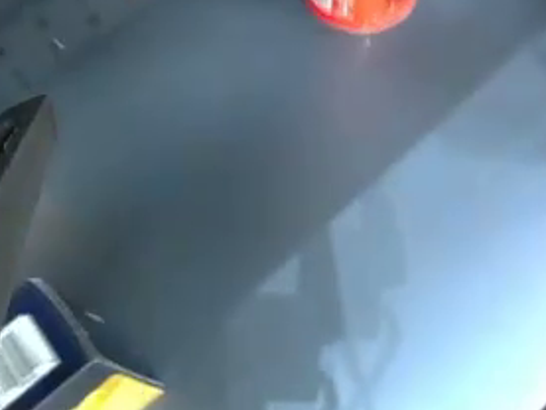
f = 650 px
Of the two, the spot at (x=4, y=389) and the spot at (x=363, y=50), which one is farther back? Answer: the spot at (x=363, y=50)
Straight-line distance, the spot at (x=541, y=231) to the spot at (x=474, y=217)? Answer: 3.1 cm
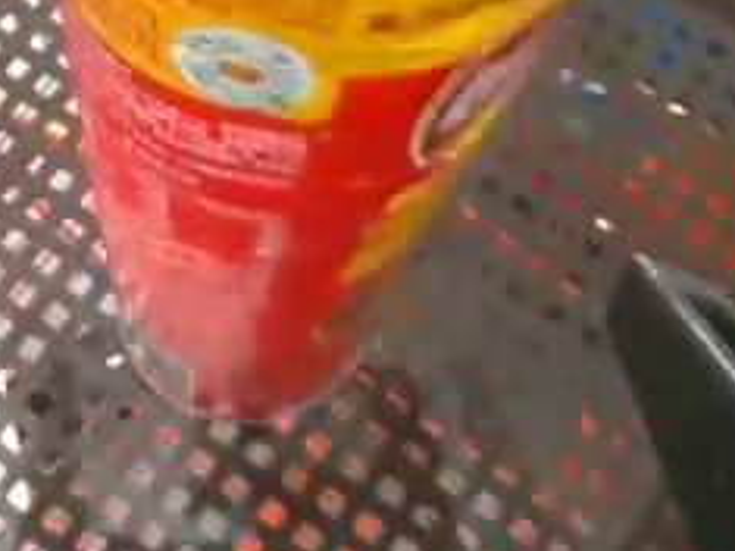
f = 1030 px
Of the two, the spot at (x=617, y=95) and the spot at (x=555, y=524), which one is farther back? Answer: the spot at (x=617, y=95)
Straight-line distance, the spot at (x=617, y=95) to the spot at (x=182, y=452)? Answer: 15.4 cm
